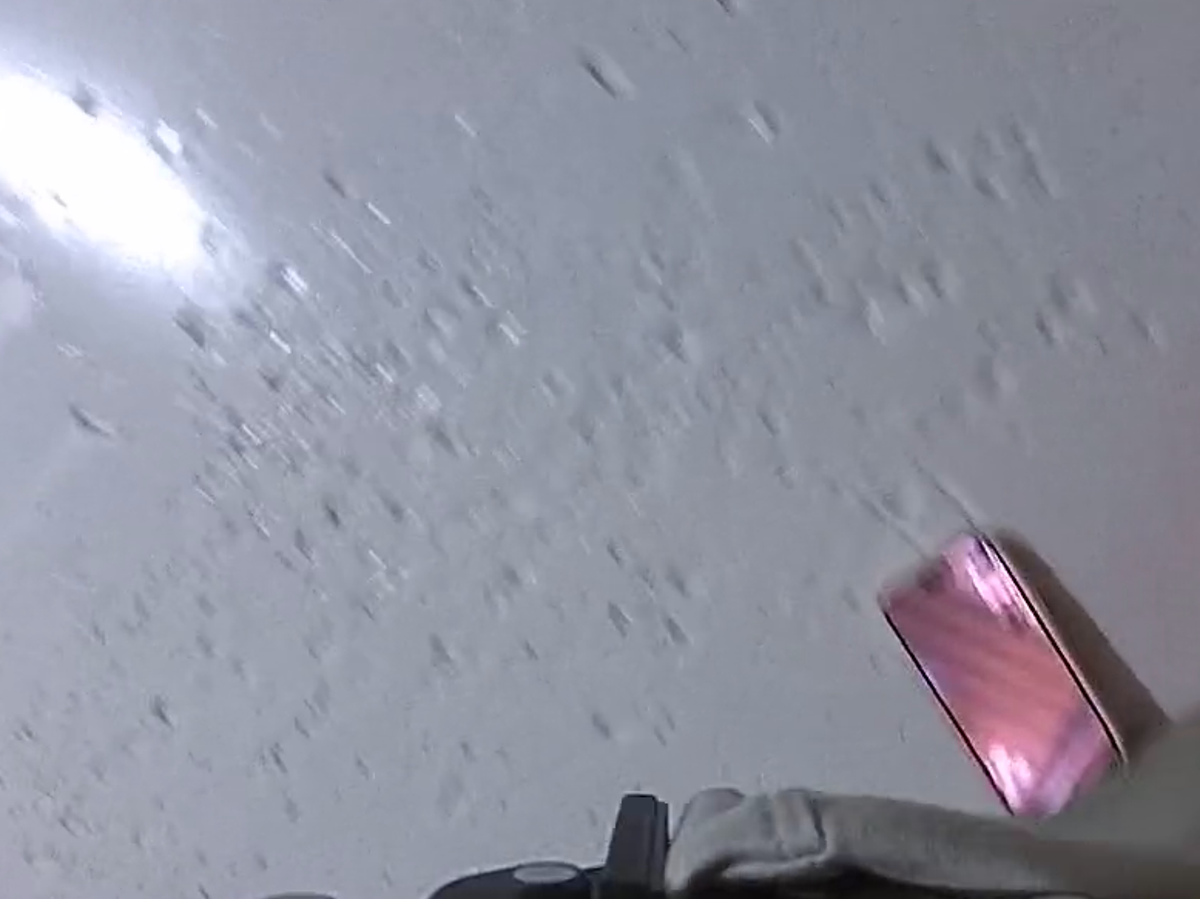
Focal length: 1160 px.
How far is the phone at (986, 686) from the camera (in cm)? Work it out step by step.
Actual size ≈ 7.6 cm
Endpoints: (946, 712), (1061, 640)
Size in the image = √((1061 − 946)² + (712 − 640)²) = 136 px
Distance = focal length × actual size / size in the image = 1160 × 7.6 / 136 = 64.8 cm
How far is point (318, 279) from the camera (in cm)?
64.0
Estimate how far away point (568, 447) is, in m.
0.644
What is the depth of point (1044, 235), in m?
0.573
